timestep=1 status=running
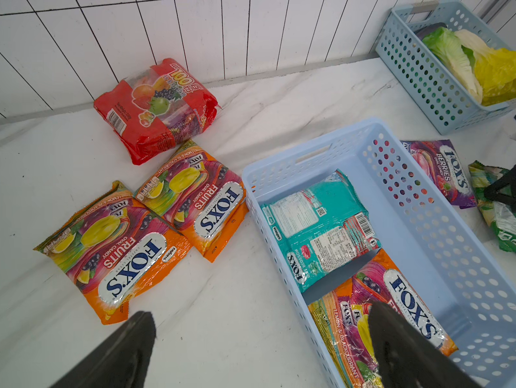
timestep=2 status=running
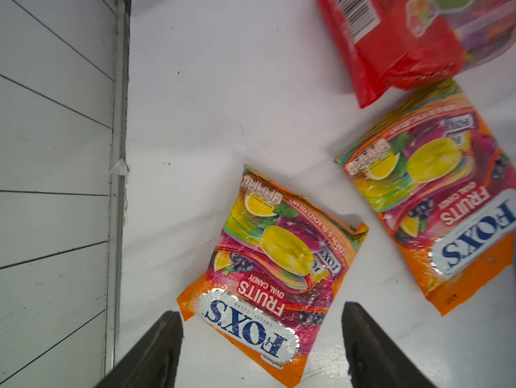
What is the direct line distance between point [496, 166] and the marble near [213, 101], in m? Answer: about 0.266 meters
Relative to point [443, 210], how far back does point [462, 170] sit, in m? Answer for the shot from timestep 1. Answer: about 0.107 meters
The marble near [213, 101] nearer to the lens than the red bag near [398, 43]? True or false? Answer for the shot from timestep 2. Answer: false
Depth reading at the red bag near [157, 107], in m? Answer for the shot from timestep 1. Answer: about 0.342 meters
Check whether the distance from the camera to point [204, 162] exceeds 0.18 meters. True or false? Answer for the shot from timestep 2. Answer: true
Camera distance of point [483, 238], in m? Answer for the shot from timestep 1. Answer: about 0.391 meters
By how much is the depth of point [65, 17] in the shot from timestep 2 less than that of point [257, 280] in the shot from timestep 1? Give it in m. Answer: 0.110 meters
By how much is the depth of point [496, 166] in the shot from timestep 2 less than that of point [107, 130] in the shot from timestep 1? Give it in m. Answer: 0.179 meters
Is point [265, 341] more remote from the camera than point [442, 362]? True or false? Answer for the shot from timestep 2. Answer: false
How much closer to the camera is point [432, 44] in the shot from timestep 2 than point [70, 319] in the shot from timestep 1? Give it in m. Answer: 0.098 meters
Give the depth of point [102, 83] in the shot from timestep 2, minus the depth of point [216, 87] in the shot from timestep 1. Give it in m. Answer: -0.210 meters
